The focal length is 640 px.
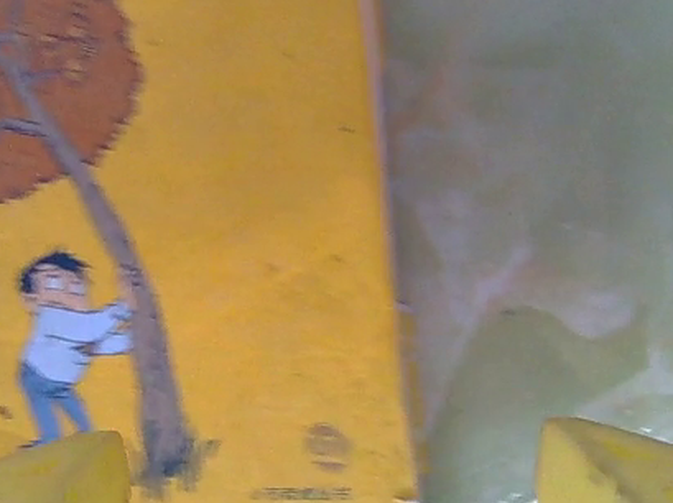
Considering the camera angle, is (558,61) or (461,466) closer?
(558,61)

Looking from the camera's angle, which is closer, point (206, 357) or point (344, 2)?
point (344, 2)

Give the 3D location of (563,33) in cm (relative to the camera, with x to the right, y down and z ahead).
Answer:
(4.1, -4.0, 11.4)

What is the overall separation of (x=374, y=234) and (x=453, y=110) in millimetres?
29

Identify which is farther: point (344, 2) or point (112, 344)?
point (112, 344)

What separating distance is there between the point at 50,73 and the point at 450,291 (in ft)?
0.310

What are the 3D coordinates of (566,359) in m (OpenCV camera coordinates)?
(0.045, 0.021, 0.128)

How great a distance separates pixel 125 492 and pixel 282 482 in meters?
0.047

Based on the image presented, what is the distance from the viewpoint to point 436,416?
5.48 inches

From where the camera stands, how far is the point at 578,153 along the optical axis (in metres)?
0.119

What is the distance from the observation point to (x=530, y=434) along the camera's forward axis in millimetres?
134

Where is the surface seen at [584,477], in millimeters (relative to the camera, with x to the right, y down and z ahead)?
(30, 27, 80)

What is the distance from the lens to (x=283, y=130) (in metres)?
0.120

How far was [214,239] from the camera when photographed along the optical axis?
129 millimetres

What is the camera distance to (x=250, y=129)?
0.400ft

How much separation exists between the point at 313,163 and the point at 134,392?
6.7 centimetres

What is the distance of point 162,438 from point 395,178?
7.7 centimetres

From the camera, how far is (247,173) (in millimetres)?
124

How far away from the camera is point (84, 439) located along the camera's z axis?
0.087 meters

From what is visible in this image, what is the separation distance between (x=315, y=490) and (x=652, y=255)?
80 mm

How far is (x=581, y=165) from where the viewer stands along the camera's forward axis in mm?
119
